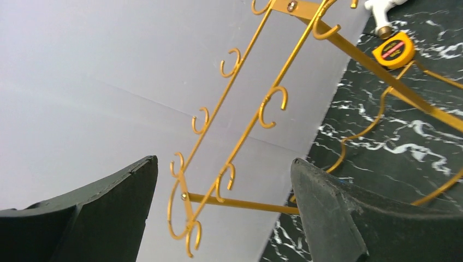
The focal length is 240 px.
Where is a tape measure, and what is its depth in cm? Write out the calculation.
Pixel: (394, 54)
Opposite edges: (386, 40), (405, 65)
Span in the image = sqrt((405 - 386)^2 + (65 - 40)^2) = 31 px
Actual span ≈ 5.9 cm
Depth = focal length * actual span / span in the image = 240 * 5.9 / 31 = 45.7 cm
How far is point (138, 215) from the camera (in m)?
0.117
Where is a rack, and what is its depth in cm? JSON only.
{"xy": [307, 11], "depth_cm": 18.1}
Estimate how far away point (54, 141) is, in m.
0.335
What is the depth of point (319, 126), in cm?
54.5
